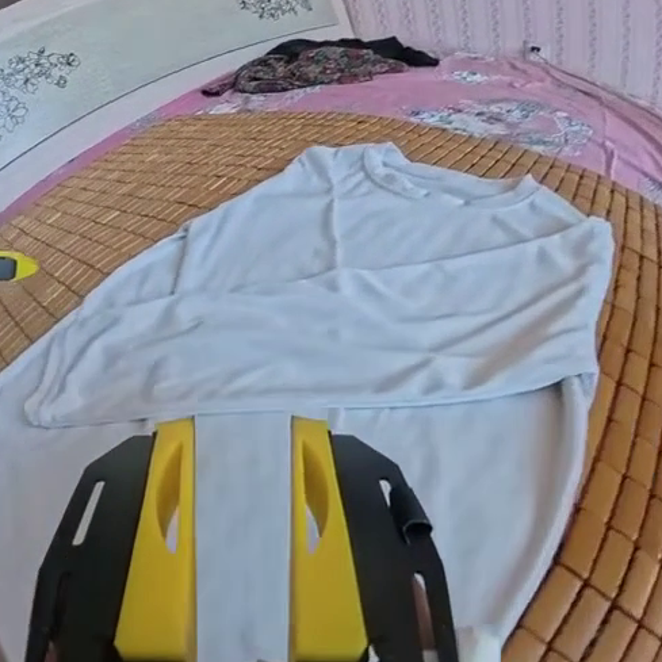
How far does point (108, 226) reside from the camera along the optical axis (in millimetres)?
532

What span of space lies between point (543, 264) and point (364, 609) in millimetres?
377

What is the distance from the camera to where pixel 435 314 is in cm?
31.8

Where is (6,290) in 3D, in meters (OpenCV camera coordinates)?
(-0.510, -0.097, 0.473)

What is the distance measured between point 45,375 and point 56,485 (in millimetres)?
136

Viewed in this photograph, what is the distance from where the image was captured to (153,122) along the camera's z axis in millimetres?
1012

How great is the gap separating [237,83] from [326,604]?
4.426 feet

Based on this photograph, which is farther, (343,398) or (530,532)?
(343,398)

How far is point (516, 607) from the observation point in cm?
16.2

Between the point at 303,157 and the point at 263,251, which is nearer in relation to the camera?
the point at 263,251

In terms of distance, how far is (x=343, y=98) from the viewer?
85.0cm

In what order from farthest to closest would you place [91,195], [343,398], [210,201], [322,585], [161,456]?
[91,195] > [210,201] > [343,398] > [161,456] > [322,585]

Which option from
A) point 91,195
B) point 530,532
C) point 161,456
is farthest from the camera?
point 91,195

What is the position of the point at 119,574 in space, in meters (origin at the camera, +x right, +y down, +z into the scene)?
(-0.039, 0.045, 0.054)

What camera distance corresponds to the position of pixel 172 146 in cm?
77.3

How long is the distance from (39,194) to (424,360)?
3.446 feet

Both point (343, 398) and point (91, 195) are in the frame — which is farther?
point (91, 195)

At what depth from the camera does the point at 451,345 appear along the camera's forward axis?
294 millimetres

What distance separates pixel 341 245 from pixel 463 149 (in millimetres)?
343

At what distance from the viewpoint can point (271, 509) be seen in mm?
212

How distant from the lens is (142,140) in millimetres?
889

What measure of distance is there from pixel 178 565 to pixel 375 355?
242 millimetres

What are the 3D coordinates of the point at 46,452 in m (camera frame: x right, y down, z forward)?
(-0.236, 0.093, 0.246)
